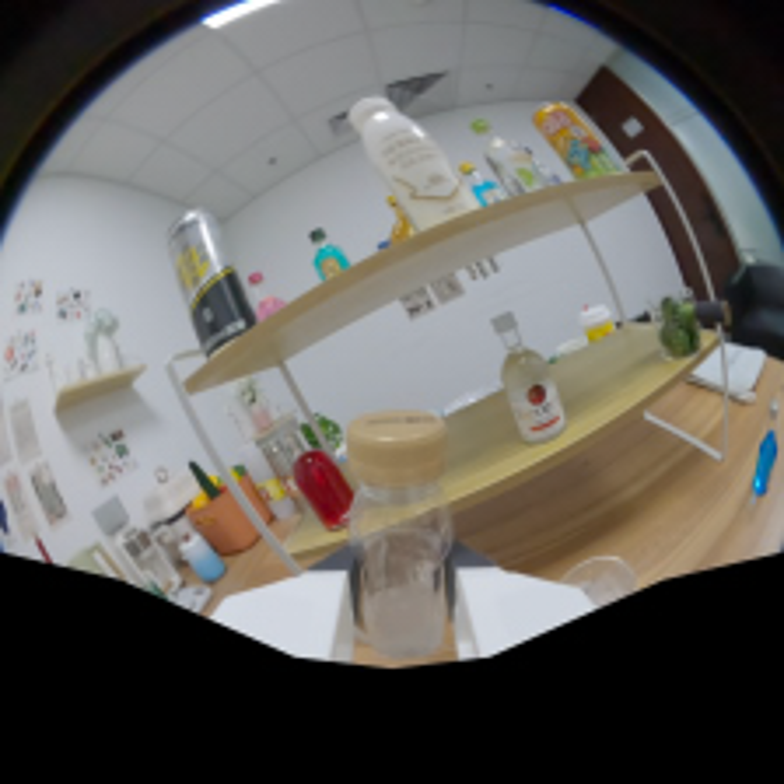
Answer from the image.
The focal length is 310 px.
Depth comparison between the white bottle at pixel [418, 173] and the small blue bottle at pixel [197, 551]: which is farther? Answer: The small blue bottle.
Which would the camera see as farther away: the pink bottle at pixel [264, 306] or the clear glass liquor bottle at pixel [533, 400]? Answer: The pink bottle.
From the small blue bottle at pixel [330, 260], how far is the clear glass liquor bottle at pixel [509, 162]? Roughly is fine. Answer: 0.20 meters.
